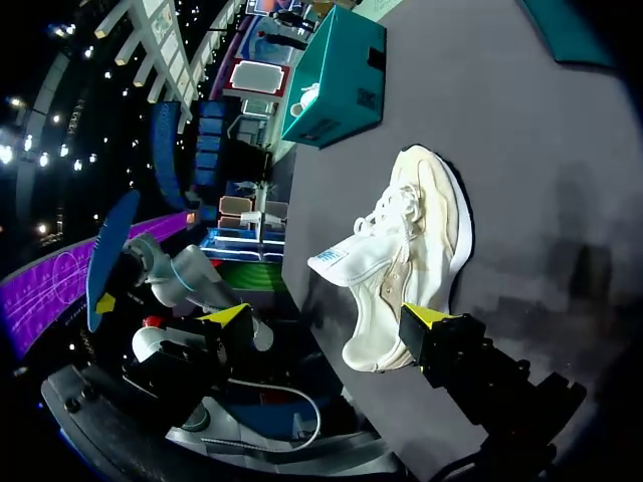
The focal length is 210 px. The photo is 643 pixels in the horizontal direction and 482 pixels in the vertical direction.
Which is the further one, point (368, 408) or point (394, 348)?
point (368, 408)

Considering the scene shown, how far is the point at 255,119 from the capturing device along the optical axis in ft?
20.609

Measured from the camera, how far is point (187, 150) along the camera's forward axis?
552.4 centimetres

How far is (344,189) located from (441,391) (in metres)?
0.468

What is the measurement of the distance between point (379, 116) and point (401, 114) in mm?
59

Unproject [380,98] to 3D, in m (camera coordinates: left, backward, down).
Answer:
(-0.111, -0.364, -0.269)

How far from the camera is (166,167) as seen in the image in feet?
16.456

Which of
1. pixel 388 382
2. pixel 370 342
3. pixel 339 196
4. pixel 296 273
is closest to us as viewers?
pixel 370 342

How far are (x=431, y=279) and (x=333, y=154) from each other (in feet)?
1.611

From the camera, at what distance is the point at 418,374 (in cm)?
24.1

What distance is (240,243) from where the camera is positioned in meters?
5.984

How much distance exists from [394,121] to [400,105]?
0.032 meters

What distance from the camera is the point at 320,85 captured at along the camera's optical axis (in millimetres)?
314

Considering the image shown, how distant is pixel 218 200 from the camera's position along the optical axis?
633.6 cm

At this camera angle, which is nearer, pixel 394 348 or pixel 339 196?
pixel 394 348

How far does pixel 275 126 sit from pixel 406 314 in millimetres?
7449

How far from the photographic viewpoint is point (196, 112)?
5.296 metres

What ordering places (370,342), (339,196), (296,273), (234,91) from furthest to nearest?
1. (234,91)
2. (296,273)
3. (339,196)
4. (370,342)

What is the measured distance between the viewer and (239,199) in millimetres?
6251

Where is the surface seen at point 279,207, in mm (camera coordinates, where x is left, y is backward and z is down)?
(1178, -5329, -597)

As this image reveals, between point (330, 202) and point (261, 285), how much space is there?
173.91 inches

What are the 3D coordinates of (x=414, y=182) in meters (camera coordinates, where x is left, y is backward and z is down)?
(-0.099, -0.219, -0.054)
